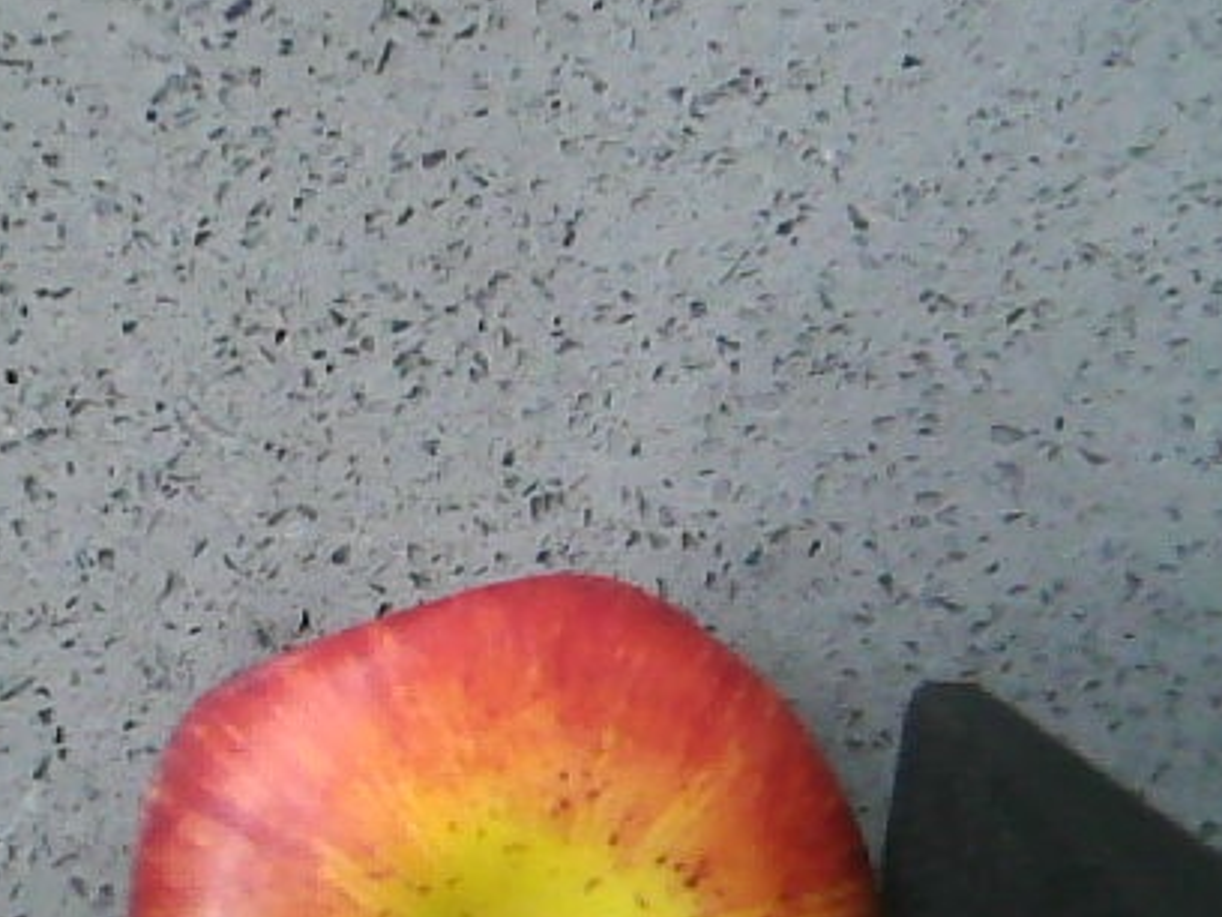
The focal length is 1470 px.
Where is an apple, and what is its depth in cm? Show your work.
Pixel: (504, 897)
Edges: (136, 878), (870, 878)
Size in the image = 870 - 136 = 734 px
Real size ≈ 6.4 cm
Distance = focal length · real size / size in the image = 1470 · 6.4 / 734 = 12.8 cm
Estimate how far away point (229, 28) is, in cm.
21.2
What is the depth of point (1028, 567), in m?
0.20
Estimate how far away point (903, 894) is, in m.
0.12
